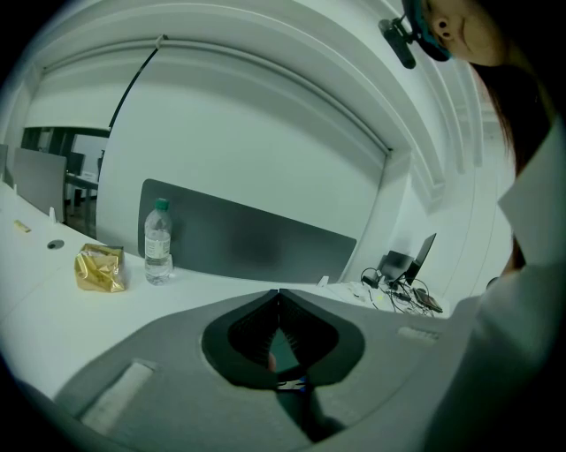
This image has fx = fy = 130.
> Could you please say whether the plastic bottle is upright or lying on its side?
The plastic bottle is standing upright.
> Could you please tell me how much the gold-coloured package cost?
Sorry, the photo can't show that.
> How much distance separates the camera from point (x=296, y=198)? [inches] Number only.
27.9
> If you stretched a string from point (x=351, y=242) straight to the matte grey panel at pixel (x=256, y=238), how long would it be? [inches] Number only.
16.7
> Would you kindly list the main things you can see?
A bottle, gold package, grey panels, white desk, laptop, cables and part of a person.
